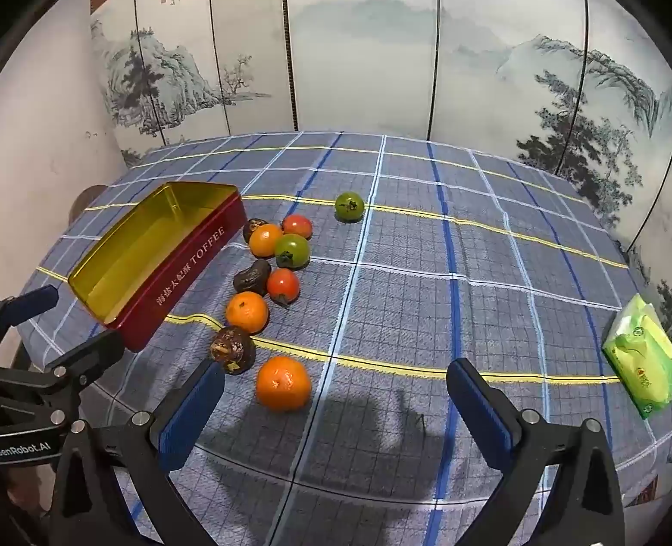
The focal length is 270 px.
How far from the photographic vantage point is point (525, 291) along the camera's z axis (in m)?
0.248

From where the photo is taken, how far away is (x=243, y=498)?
0.130 meters

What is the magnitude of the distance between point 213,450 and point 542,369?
0.299 m

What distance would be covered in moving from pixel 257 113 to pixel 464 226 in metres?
1.040

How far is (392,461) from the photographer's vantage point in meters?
0.152

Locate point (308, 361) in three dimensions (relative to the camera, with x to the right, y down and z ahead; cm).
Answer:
(-2.2, 7.3, 21.0)

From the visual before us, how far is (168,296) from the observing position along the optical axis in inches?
9.51

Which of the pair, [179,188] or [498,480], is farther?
[179,188]

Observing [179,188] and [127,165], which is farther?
[127,165]

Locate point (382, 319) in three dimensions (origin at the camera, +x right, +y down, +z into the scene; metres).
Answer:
(0.042, 0.042, 0.236)

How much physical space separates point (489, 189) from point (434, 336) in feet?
1.104

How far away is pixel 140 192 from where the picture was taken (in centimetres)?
46.4

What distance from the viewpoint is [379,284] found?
0.264 m

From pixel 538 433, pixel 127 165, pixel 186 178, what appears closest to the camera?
pixel 538 433

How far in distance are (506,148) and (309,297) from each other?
89.1 cm

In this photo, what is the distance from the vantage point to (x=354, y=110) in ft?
2.711

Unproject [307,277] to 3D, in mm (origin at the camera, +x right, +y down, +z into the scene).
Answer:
(-29, 4, 274)

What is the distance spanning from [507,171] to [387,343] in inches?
20.36

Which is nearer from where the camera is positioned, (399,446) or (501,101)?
(399,446)

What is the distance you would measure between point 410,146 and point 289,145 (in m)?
0.269

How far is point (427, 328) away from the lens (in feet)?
0.745

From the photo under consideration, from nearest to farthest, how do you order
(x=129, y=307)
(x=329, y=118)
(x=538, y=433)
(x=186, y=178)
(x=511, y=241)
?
(x=538, y=433) → (x=129, y=307) → (x=511, y=241) → (x=186, y=178) → (x=329, y=118)

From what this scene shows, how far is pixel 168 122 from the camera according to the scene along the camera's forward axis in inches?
44.13
